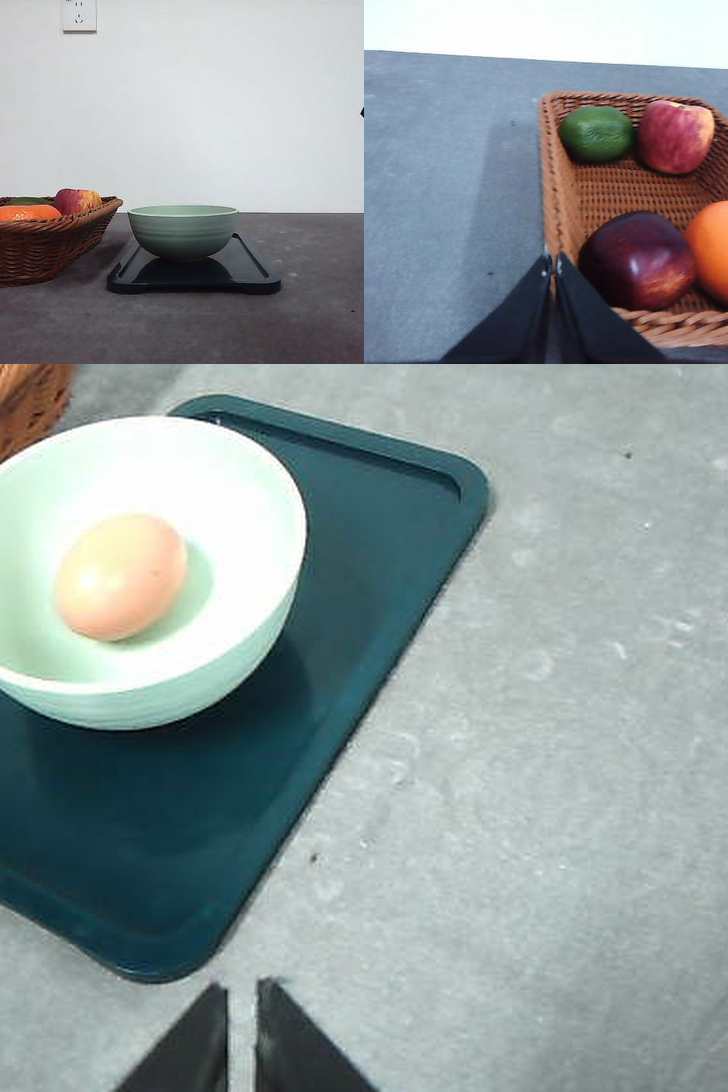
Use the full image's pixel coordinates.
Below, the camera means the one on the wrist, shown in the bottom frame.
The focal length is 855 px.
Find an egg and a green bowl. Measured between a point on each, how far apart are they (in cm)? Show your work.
Egg: at (118, 575), depth ≈ 31.6 cm
Green bowl: at (13, 583), depth ≈ 32.1 cm
Difference in the image plane ≈ 4.0 cm
Depth difference = 32.1 - 31.6 = 0.5 cm
Distance = √(difference in the image plane² + depth difference²) = √(4.0² + 0.5²) = 4.0 cm
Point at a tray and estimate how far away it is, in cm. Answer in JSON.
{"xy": [169, 827], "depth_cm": 31.0}
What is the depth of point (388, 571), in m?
0.36
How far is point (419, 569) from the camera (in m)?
0.35
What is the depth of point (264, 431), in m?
0.41
